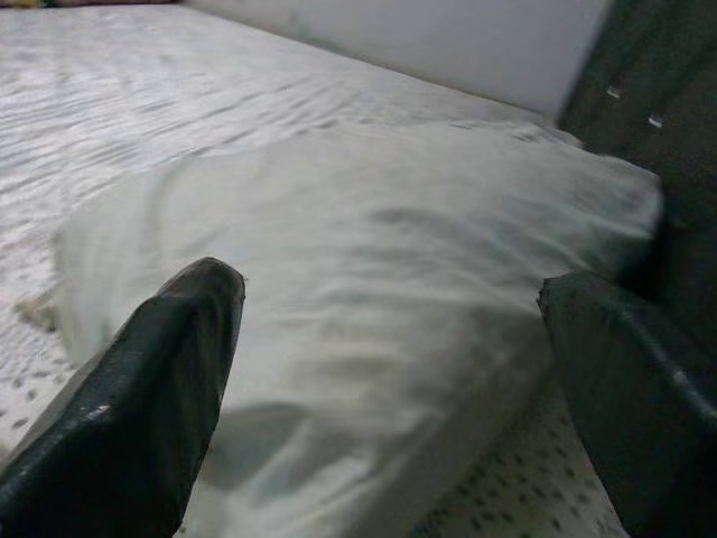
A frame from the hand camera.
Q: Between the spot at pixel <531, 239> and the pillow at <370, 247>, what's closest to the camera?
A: the pillow at <370, 247>
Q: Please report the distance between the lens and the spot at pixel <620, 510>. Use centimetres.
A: 7.5 centimetres
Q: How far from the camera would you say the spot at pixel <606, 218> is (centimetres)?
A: 42.1 centimetres
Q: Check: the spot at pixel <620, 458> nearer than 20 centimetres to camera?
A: yep
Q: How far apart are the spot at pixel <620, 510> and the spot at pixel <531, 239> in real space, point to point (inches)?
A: 10.7 inches
